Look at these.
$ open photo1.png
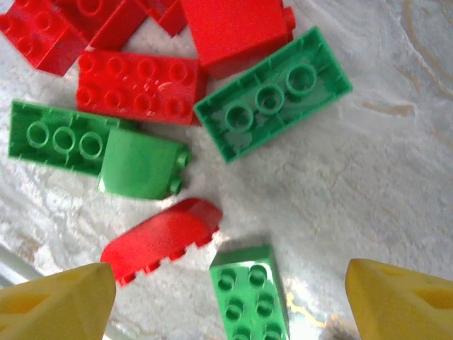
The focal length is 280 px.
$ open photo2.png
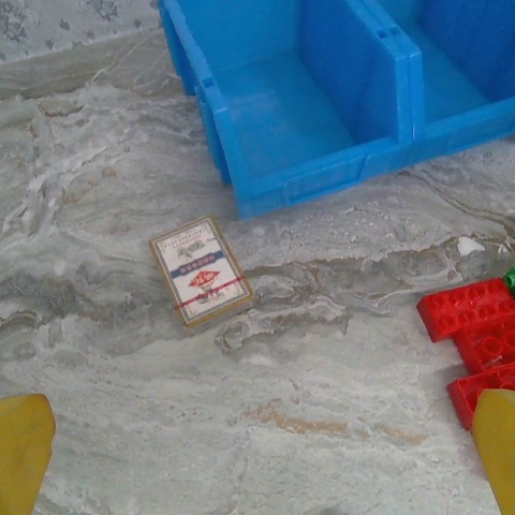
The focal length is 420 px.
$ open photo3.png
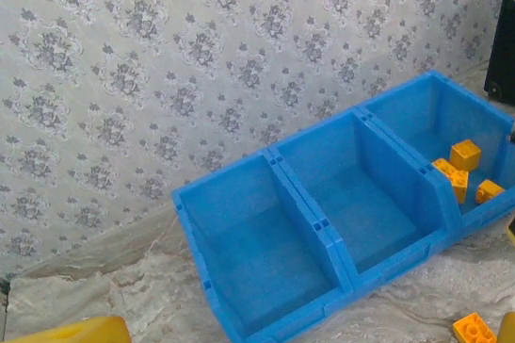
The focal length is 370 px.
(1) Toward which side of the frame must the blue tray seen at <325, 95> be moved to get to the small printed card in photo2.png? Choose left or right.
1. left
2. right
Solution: 1. left
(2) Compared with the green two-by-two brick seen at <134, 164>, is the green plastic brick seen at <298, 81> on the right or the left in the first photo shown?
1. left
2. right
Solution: 2. right
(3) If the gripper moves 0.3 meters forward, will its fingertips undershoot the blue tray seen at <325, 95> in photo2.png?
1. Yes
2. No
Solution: 1. Yes
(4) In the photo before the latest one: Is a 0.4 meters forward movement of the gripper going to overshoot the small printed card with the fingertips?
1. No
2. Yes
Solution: 2. Yes
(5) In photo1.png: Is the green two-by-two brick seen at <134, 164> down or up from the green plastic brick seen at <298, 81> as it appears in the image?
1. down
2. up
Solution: 1. down
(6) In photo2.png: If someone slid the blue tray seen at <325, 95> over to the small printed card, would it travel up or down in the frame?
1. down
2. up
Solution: 1. down
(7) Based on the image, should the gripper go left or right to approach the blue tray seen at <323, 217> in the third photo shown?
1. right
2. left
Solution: 1. right
